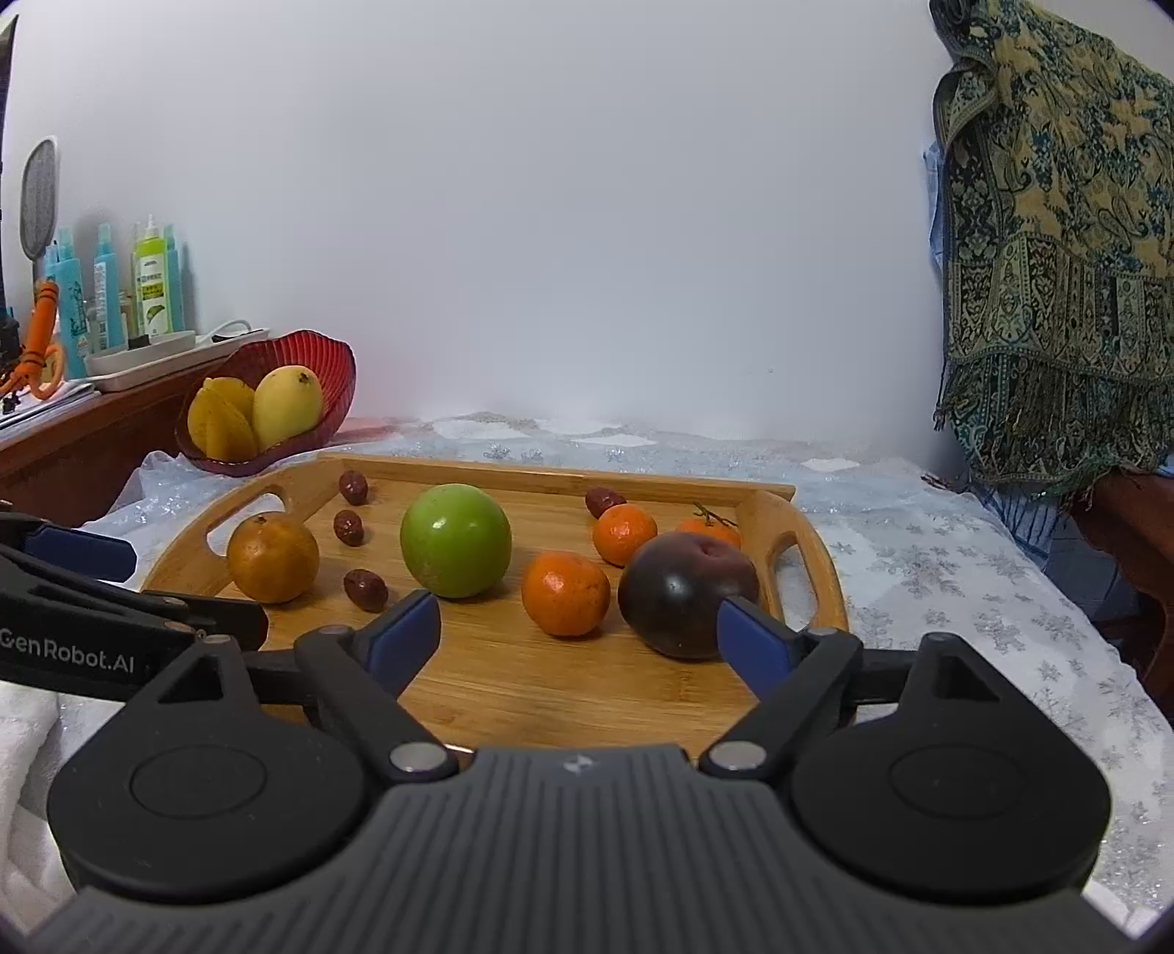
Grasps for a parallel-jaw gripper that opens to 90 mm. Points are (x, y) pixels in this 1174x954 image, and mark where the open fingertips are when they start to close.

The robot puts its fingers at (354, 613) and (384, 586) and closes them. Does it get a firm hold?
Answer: Yes

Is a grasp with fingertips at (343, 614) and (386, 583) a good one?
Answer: Yes

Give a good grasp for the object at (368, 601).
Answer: [[340, 613], [387, 582]]

